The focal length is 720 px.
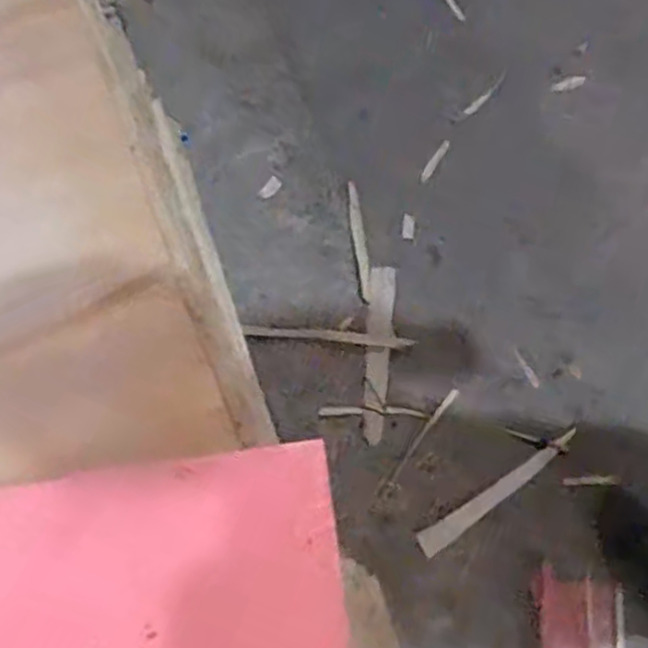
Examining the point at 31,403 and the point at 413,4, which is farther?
the point at 413,4

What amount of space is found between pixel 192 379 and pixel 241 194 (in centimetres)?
75.8

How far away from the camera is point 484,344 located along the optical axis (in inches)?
52.97

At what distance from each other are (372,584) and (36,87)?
30.15 inches

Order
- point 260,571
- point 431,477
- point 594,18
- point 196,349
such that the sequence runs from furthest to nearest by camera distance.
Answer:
point 594,18 → point 431,477 → point 196,349 → point 260,571

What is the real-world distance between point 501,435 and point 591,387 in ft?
0.63

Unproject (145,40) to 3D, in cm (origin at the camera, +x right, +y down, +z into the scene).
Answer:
(-38.3, -61.6, 166.2)

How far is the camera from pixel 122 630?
69.4 centimetres

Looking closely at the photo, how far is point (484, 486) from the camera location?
1.28 m

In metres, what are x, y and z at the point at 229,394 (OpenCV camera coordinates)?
(-0.101, 0.077, 0.792)

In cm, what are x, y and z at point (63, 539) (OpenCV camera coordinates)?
(-25.0, 21.0, 72.0)

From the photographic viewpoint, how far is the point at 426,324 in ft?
4.48

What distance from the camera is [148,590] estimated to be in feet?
2.29

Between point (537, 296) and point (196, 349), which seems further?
point (537, 296)

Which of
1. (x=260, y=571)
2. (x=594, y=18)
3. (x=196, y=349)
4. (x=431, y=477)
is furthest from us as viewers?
(x=594, y=18)

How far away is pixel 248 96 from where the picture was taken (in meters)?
1.53

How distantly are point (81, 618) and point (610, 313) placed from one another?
1.05 m

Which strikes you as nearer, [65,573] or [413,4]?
[65,573]

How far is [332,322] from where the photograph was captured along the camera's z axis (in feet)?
4.52

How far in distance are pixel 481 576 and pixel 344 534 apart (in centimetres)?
25.6

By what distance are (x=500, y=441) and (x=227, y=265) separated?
2.031 ft

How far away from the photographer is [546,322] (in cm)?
133.5

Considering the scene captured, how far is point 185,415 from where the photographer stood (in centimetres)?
77.8
